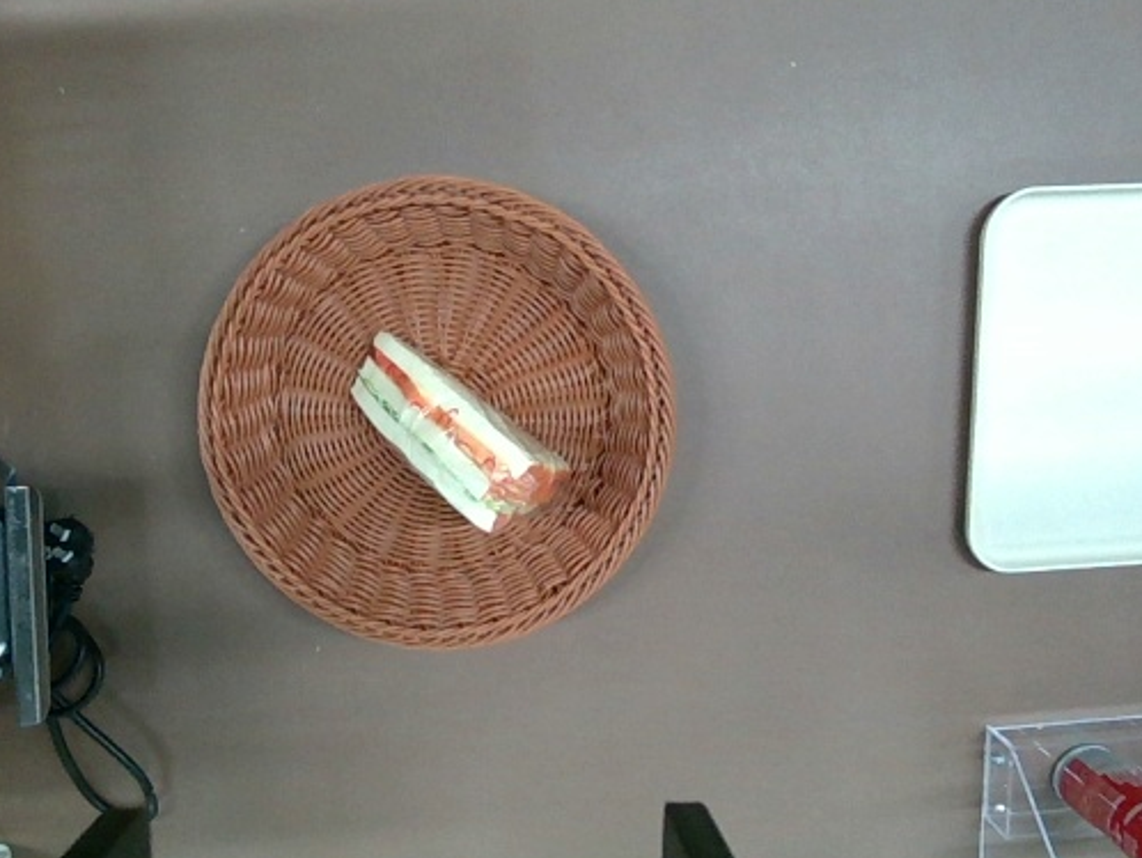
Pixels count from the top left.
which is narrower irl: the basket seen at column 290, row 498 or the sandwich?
The sandwich.

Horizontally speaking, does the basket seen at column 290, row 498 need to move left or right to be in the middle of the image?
Right.

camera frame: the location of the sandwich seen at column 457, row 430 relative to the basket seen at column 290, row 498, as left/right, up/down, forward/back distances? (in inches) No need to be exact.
5 inches to the right, then 2 inches up, then 2 inches back.

